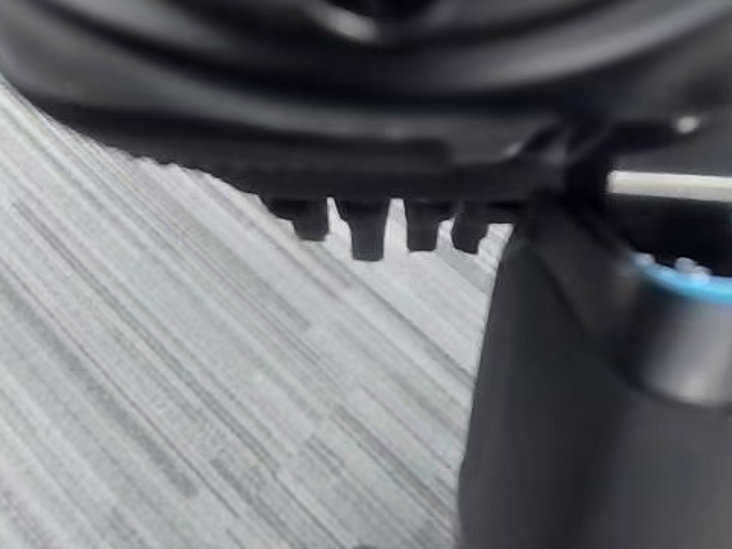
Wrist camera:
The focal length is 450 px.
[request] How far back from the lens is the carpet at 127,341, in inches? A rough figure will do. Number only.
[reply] 22
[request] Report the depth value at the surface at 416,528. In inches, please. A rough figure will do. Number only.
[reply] 20
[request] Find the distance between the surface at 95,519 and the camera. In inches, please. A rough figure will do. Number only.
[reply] 20
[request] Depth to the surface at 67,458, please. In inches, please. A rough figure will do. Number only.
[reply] 20
